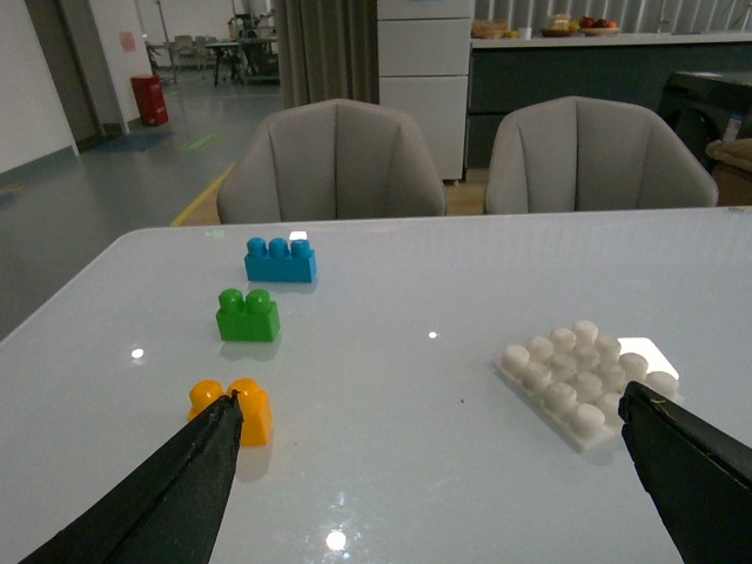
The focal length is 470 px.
Input: The yellow block seen at column 255, row 421, left or right of the fingertips, and how much in mm?
Output: left: 112
Input: How far must the jaws travel forward to reach the level of the yellow block seen at column 255, row 421 in mm?
Output: 213
